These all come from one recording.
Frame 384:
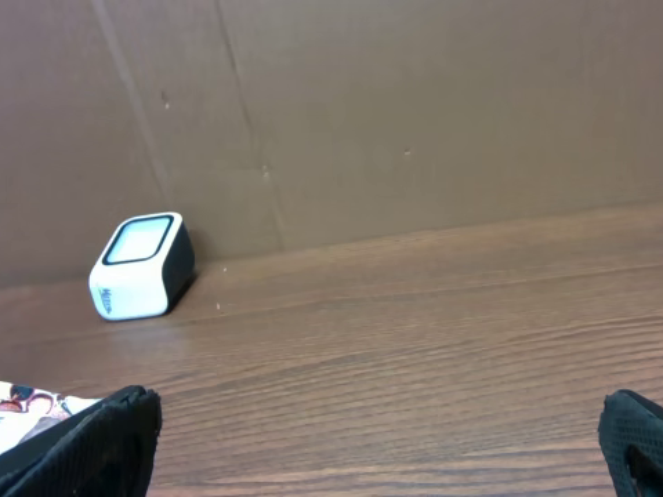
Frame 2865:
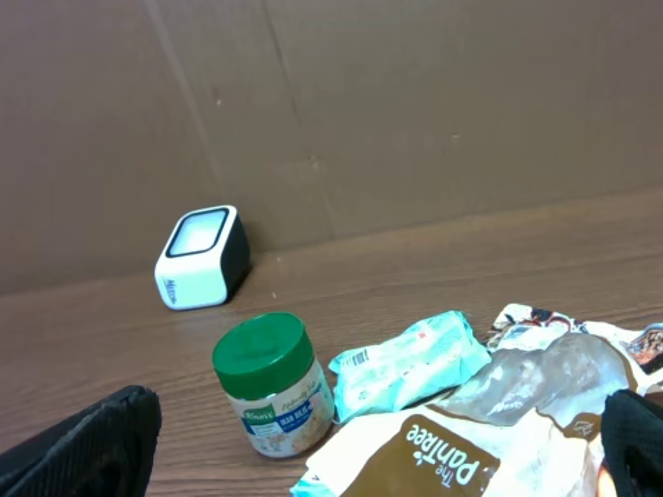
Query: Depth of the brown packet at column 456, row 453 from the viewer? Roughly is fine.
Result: Maybe 0.23 m.
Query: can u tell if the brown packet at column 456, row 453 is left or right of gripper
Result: Right, as far as I can tell.
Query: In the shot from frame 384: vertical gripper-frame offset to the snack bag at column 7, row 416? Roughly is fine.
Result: 0.19 m down in the wrist view.
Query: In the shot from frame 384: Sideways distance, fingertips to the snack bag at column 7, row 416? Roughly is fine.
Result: It comes to 0.29 m left.
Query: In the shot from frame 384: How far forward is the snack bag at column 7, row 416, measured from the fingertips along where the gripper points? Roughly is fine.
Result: Looks like 0.18 m.
